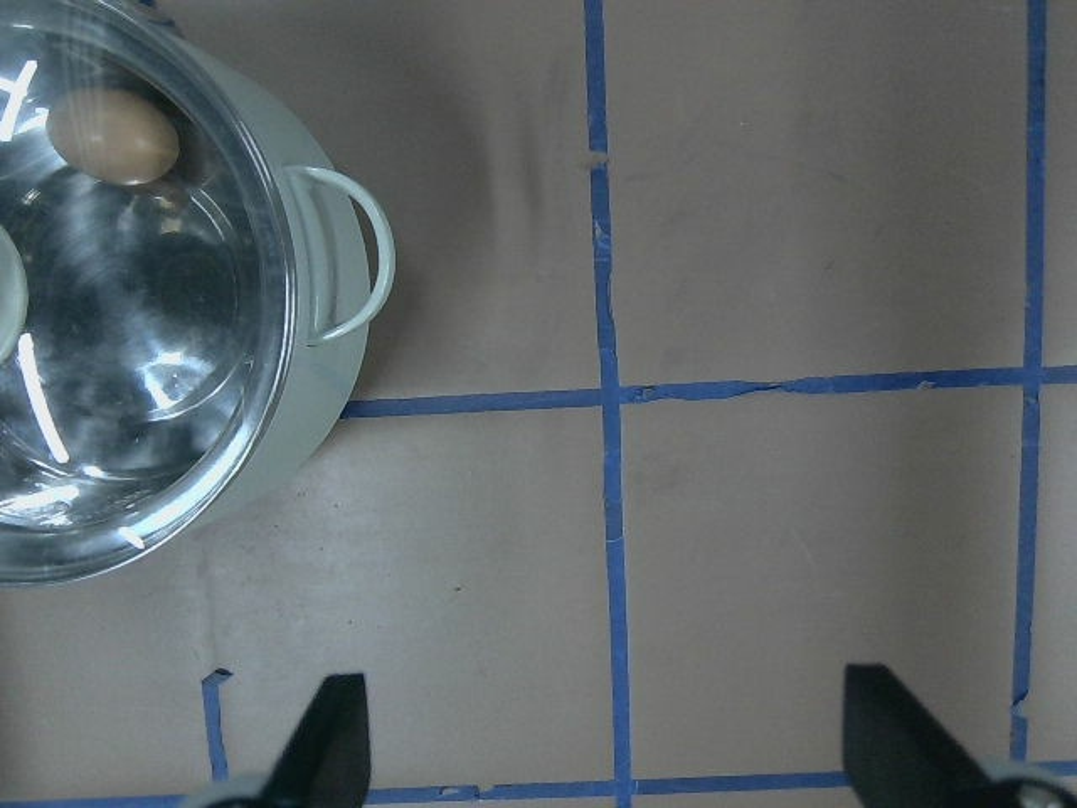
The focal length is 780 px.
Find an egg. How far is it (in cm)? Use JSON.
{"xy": [110, 133], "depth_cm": 36.0}
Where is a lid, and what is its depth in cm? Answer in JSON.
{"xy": [147, 303], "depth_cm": 39.8}
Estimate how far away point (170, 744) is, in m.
0.473
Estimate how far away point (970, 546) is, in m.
0.446
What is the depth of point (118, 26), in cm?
30.2
